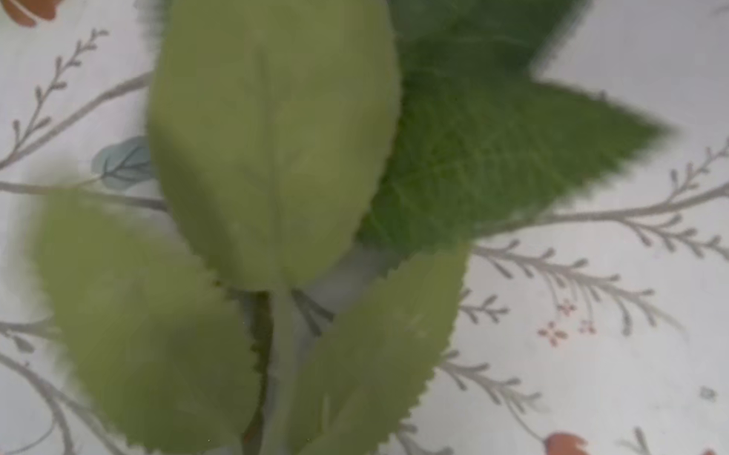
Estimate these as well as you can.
1. please estimate depth for the spot at (492, 416)
Roughly is fine.
Around 108 mm
2. At what distance from the camera does the spot at (590, 419) appear? Roughly is fine.
Around 112 mm
3. From this vantage point, how far off is the spot at (667, 304)? Roughly is fine.
Around 120 mm
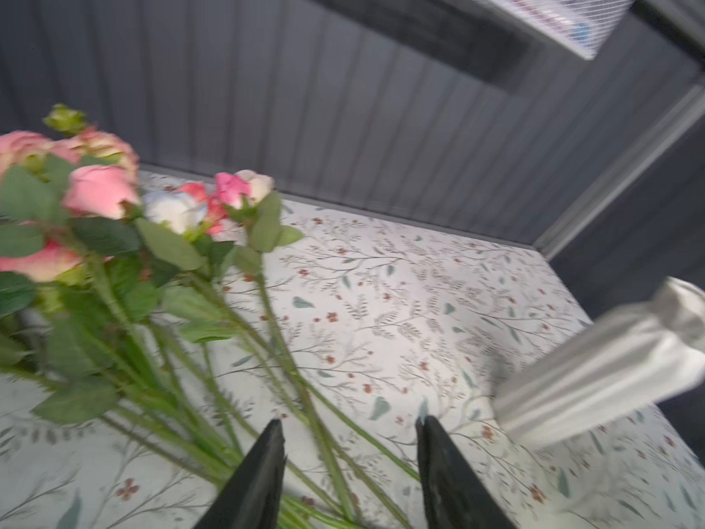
4. please estimate depth for the spot at (76, 188)
Roughly is fine.
Around 279 mm
5. At what distance from the camera does the spot at (455, 267) appear? Roughly is fine.
Around 601 mm
6. From this vantage point, how far off is the spot at (242, 181)? Roughly is fine.
Around 433 mm
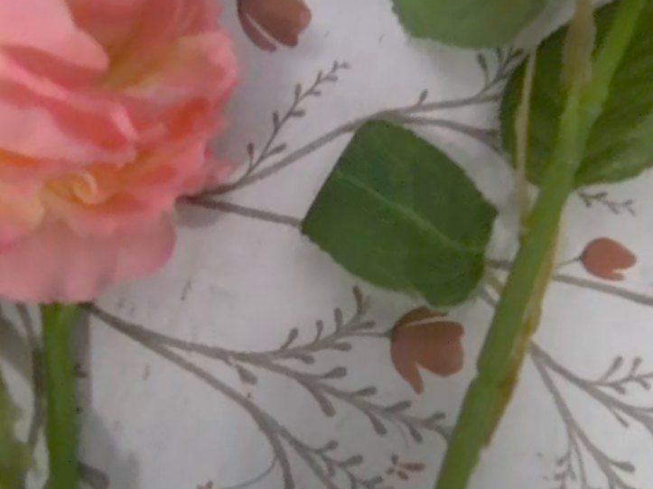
7. please estimate depth for the spot at (191, 30)
Roughly is fine.
Around 94 mm
8. At what distance from the camera does the spot at (313, 28) appear? Roughly is fine.
Around 136 mm
9. From this vantage point, how far off is the spot at (200, 355)? Roughly is fine.
Around 116 mm
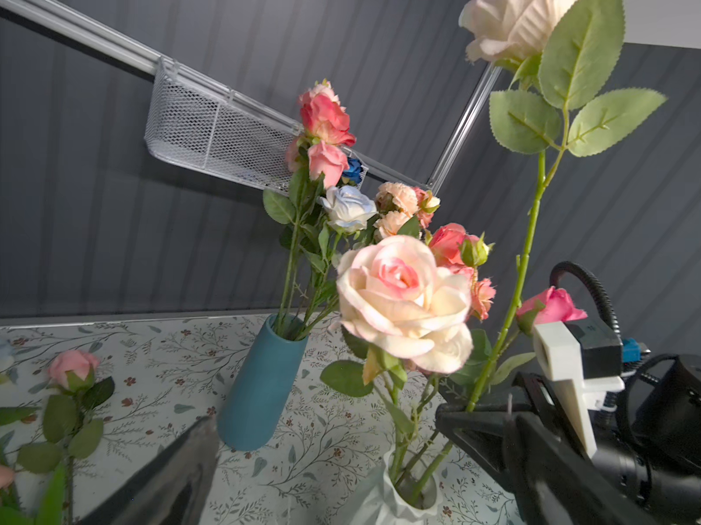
10. please estimate depth for the spot at (268, 346)
Roughly is fine.
Around 440 mm
11. At what distance from the camera does the spot at (173, 169) appear? Roughly is fine.
Around 565 mm
12. From this vantage point, how far off is the spot at (116, 150)? Roughly is fine.
Around 506 mm
